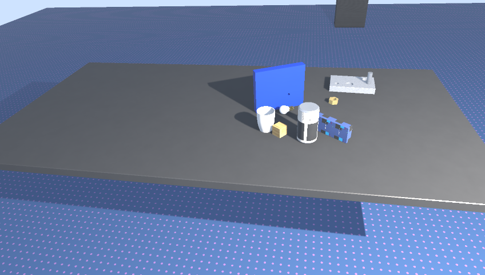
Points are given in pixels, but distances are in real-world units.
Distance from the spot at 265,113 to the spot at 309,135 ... 0.185m
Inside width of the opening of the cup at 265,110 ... 0.059m
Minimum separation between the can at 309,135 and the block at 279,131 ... 0.037m
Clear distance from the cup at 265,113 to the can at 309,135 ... 0.085m
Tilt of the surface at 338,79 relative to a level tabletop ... 1 deg
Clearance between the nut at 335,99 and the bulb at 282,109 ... 0.156m
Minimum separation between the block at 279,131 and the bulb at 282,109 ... 0.100m
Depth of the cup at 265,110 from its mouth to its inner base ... 0.067m
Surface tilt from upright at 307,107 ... 90 deg
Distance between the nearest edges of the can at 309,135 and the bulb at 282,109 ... 0.132m
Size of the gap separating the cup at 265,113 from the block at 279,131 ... 0.008m
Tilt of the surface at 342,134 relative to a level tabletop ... 90 deg
